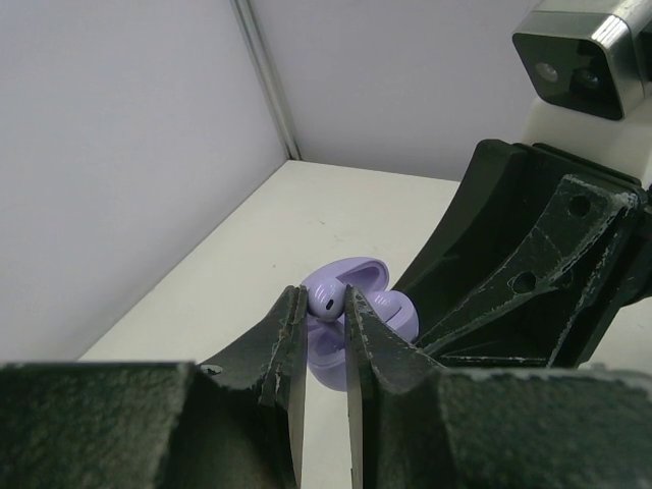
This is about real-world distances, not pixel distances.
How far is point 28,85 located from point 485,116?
0.641 meters

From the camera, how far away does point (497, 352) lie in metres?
0.171

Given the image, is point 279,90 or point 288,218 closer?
point 288,218

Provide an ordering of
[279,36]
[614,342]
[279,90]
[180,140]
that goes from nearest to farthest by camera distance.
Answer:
[614,342] < [180,140] < [279,36] < [279,90]

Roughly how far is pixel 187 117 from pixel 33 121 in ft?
0.776

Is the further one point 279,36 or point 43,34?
point 279,36

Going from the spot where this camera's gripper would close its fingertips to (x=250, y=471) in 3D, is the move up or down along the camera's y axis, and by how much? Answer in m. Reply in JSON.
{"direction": "down", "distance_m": 0.017}

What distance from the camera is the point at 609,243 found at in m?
0.141

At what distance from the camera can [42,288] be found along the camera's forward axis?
1.846ft

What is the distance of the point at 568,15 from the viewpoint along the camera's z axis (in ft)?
0.456

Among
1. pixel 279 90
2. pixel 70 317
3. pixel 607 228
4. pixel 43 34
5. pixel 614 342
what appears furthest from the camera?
pixel 279 90

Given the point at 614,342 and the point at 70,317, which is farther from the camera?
the point at 70,317

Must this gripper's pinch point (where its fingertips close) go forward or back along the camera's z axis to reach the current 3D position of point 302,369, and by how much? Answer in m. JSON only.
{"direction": "back", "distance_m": 0.026}

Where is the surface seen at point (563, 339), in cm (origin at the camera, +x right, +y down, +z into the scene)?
(9.7, 3.7, 16.2)

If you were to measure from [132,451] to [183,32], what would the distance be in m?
0.756

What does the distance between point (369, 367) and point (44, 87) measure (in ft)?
2.035

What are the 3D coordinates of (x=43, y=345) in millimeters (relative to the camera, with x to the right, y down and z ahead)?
(-416, 143, 581)

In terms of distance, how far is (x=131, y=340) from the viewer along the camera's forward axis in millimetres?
603

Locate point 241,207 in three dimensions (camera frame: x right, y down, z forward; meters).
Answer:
(-0.168, -0.082, 0.796)

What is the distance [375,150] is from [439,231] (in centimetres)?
63.7

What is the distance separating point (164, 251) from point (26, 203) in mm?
226

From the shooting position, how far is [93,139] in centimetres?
57.6

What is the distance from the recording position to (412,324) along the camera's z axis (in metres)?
0.162

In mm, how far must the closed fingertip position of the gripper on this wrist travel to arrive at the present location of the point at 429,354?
49

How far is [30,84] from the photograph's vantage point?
500mm

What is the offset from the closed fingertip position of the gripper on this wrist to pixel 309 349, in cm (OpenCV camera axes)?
(-0.7, 2.1, 0.6)

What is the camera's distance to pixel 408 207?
26.18 inches
